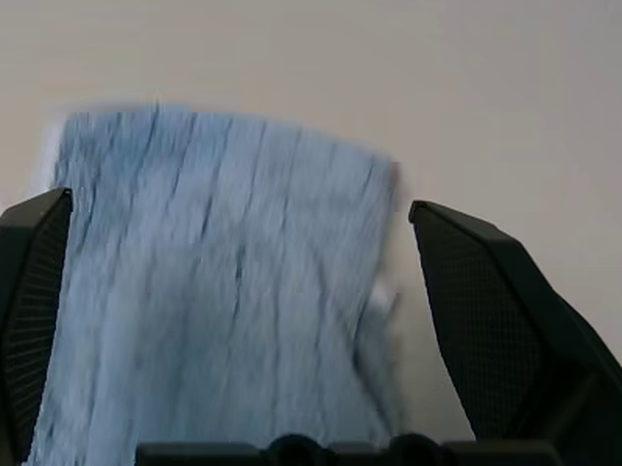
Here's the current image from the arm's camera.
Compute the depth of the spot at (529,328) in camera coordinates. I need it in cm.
Somewhere near 9.5 cm.

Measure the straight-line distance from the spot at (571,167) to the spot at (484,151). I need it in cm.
About 3.5 cm.

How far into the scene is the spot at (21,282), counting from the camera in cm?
Roughly 8.7 cm from the viewpoint.

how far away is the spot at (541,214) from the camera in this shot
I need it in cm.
Somewhere near 24.9 cm.

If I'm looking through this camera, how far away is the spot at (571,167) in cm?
It's roughly 26.2 cm from the lens.

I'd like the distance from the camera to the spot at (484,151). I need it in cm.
It's roughly 26.0 cm from the lens.

